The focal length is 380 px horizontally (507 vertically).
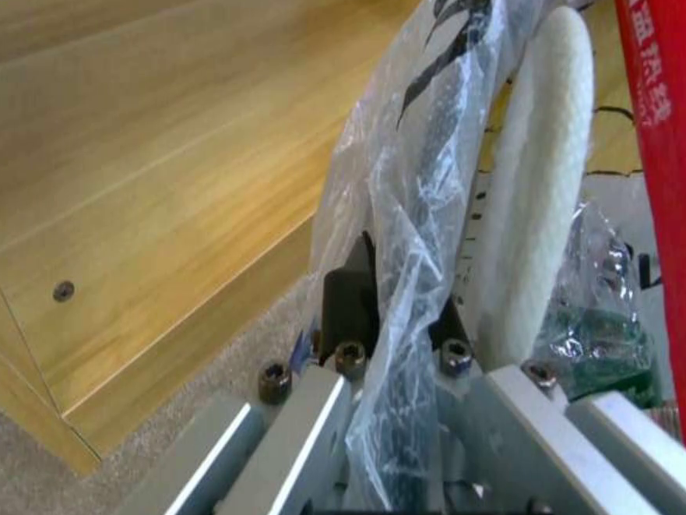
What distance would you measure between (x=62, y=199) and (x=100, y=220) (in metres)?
0.036

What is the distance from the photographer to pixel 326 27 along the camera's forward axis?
1.754ft

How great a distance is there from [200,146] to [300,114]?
0.384 ft

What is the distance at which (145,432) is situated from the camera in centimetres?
33.1

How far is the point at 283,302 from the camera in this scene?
0.411 m

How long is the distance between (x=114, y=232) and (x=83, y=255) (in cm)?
2.7

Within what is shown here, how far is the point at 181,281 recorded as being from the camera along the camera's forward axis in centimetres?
31.2

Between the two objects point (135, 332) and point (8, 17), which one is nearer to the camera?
point (135, 332)

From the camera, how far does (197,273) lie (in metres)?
0.319

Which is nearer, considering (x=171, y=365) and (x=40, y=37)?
(x=171, y=365)

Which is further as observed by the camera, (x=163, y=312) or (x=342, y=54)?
(x=342, y=54)

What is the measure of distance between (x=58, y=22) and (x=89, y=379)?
33.6 centimetres

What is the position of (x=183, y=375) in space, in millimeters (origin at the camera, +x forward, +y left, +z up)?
(343, 145, -81)

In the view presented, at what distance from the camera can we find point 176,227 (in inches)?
13.18

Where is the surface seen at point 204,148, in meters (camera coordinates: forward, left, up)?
(0.385, 0.140, 0.083)

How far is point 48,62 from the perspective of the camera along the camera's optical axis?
392 millimetres

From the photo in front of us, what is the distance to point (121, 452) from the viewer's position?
1.055ft

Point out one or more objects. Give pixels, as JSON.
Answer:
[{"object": "white slipper", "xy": [540, 193]}]
